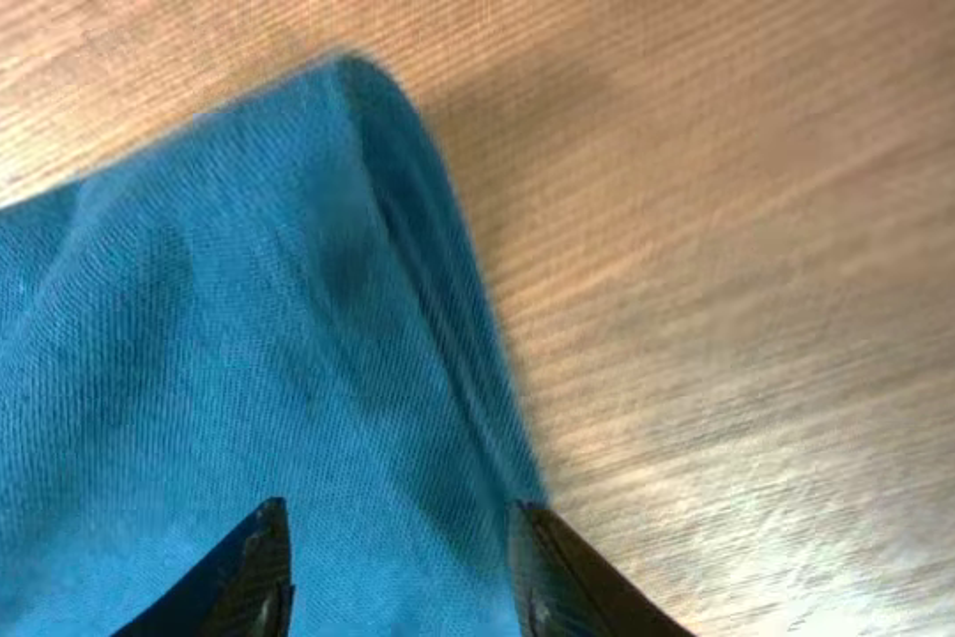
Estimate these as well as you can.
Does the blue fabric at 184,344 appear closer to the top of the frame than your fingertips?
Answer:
Yes.
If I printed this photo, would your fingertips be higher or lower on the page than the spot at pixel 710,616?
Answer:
The fingertips are higher in the photo.
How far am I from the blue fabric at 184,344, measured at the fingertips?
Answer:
The gap is 7.3 centimetres.
